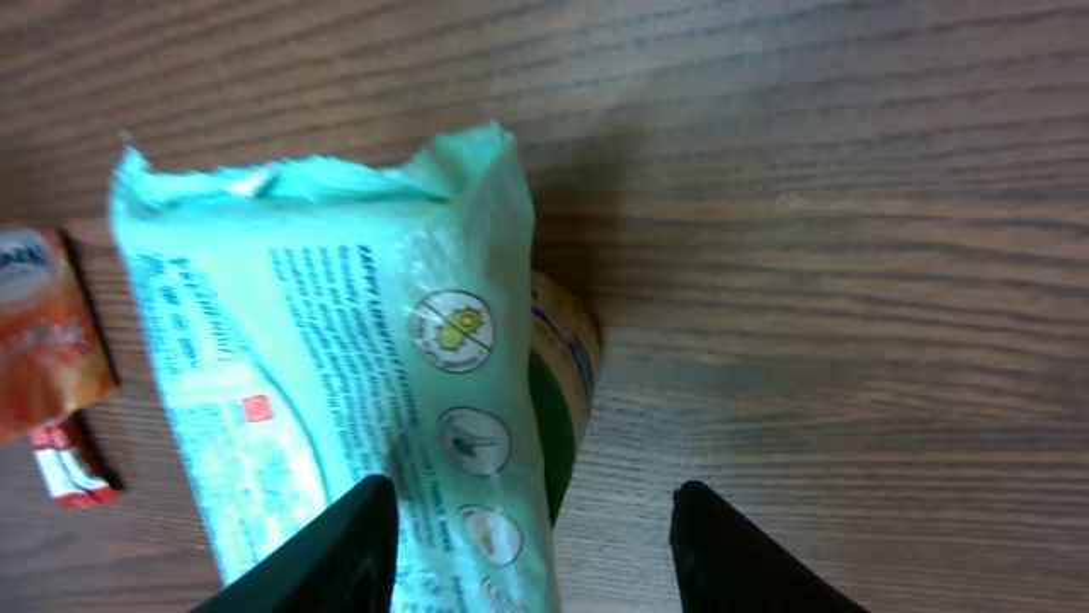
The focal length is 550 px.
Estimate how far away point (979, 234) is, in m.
0.160
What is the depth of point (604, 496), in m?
0.211
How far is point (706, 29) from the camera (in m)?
0.160
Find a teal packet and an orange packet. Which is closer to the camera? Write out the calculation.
Teal packet: pixel (330, 271), depth ≈ 8.2 cm
Orange packet: pixel (55, 366), depth ≈ 22.3 cm
Compare the depths: 8.2 < 22.3
Closer to the camera: teal packet
